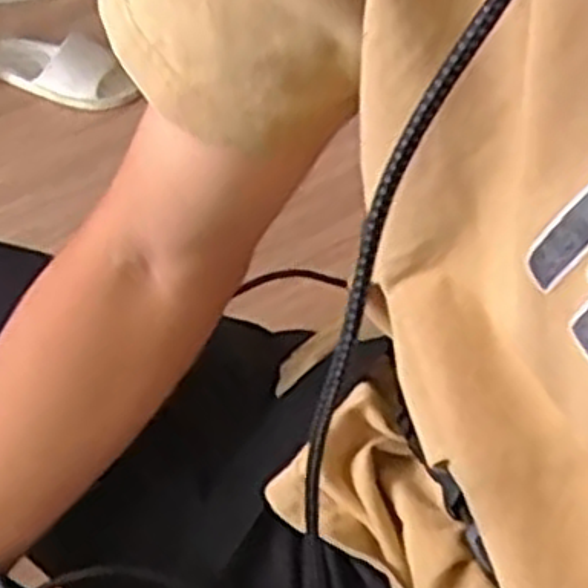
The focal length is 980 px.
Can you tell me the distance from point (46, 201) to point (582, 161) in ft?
3.867

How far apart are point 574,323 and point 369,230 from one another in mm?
62

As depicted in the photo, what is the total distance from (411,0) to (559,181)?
2.48 inches

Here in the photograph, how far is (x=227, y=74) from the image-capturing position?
34.1 centimetres

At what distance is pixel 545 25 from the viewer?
0.250 m

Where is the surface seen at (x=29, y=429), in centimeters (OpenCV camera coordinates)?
(-12.7, 6.5, 46.3)

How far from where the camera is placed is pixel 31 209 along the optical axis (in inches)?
52.92

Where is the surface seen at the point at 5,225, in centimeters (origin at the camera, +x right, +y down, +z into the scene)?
(-40.3, -9.5, 133.1)

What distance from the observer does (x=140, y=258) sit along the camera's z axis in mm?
442

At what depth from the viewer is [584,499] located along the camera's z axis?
1.132 feet

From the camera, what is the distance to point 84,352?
0.461 meters

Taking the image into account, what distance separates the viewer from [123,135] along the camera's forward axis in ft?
4.692

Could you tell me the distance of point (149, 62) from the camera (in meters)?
0.358

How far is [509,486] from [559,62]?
0.157 metres

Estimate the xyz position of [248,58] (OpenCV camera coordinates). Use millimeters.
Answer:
(-16, -80, 333)

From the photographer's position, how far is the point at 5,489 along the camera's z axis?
1.533 ft
